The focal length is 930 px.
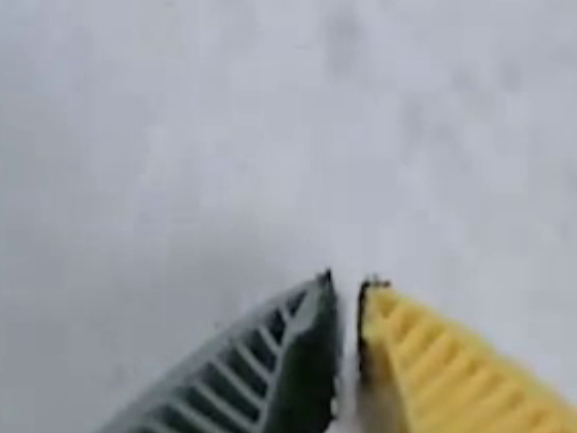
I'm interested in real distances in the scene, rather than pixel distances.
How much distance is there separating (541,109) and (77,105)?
0.10 m

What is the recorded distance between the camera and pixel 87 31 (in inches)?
8.36

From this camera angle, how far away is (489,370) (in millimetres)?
110

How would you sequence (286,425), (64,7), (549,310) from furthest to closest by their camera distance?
(64,7), (549,310), (286,425)

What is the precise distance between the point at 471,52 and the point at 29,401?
0.11 metres

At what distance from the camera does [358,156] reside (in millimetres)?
185

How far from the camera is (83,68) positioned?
20.9 centimetres

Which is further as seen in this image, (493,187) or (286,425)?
(493,187)

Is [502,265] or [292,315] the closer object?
[292,315]

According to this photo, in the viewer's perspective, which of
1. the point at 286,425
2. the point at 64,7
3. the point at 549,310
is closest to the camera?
the point at 286,425

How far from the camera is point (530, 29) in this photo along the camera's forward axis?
0.18 meters

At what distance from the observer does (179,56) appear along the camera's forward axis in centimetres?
20.4

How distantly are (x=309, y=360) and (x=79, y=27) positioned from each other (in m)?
0.12

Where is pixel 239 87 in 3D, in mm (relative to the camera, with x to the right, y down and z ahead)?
(-10, -27, 197)

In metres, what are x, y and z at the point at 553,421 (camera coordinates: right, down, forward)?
(0.028, 0.022, 0.099)

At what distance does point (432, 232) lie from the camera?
0.575ft

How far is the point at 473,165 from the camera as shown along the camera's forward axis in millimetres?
178

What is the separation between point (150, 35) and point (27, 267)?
0.183ft

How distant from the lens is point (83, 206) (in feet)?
0.64

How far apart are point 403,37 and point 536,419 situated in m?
0.11

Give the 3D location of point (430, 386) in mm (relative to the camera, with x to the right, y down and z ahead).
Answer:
(17, 20, 109)

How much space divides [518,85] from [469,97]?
1.0 cm

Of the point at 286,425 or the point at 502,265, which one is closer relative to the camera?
the point at 286,425
